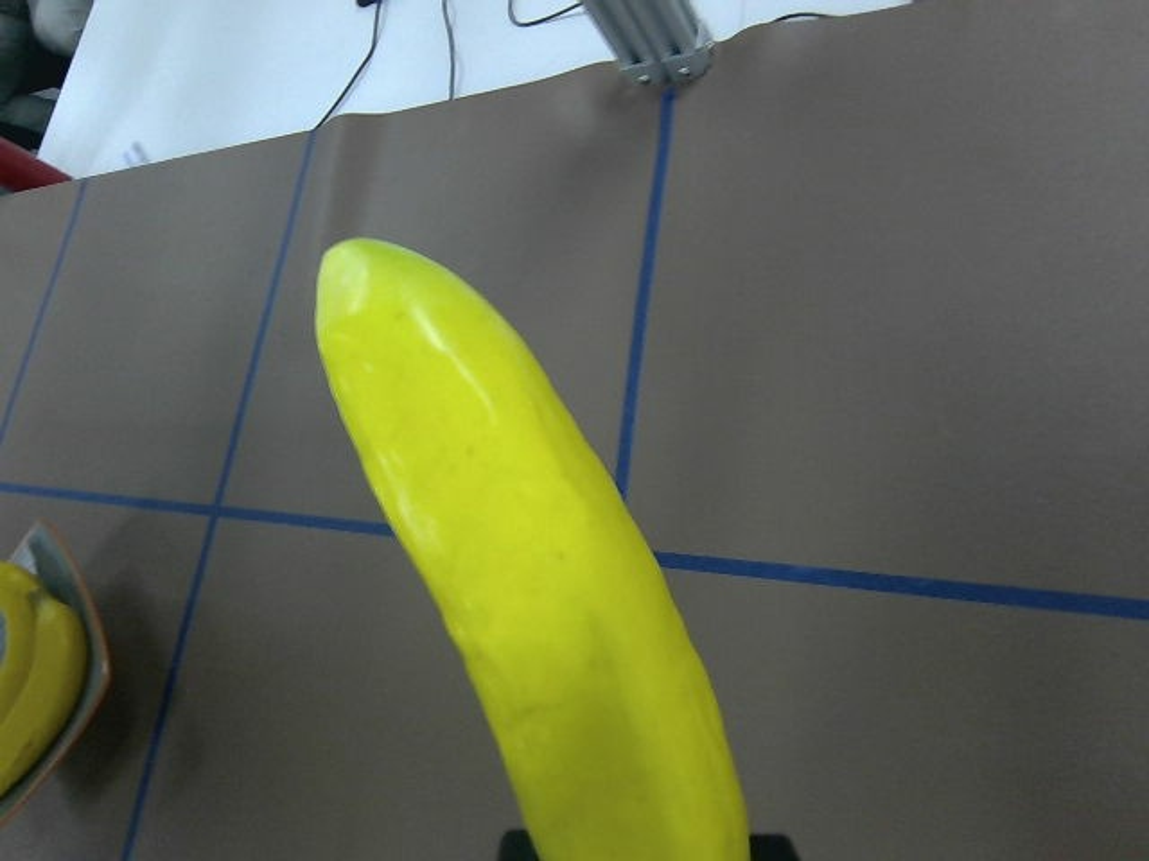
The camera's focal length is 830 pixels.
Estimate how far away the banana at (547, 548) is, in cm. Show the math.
Physical size ≈ 3.4 cm
Endpoints: (435, 600), (627, 512)
Apparent size = √((627 - 435)² + (600 - 512)²) = 211 px
Depth = focal length · physical size / apparent size = 830 · 3.4 / 211 = 13.4 cm
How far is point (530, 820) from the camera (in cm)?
12.7
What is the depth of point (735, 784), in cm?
12.8
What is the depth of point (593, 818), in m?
0.120
